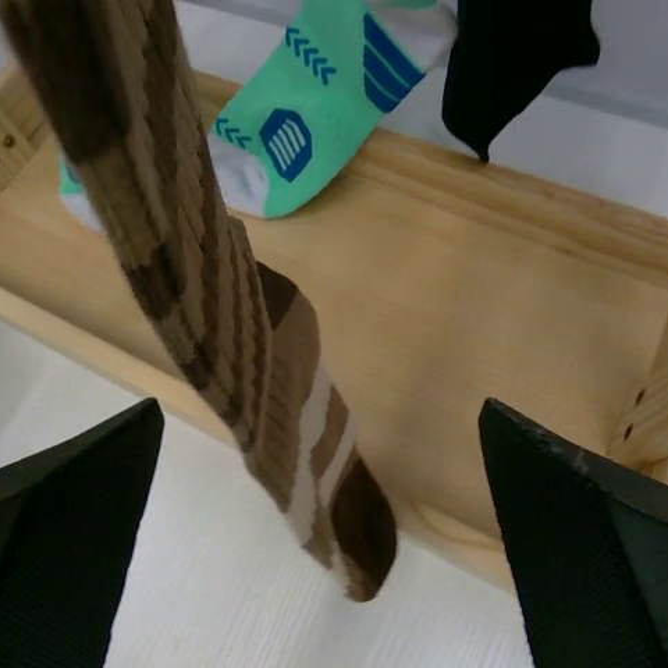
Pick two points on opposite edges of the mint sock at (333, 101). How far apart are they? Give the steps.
True size ≈ 8.3 cm
Endpoints: (276, 49), (370, 134)
Size in pixels = √((370 − 276)² + (134 − 49)²) = 127 px
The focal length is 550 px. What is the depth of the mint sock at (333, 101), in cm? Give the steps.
Depth = focal length × true size / size in pixels = 550 × 8.3 / 127 = 35.9 cm
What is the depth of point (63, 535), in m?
0.095
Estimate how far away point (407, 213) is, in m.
0.404
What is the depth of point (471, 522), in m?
0.314
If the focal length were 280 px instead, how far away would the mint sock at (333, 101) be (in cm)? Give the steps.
Depth = focal length × true size / size in pixels = 280 × 8.3 / 127 = 18.3 cm
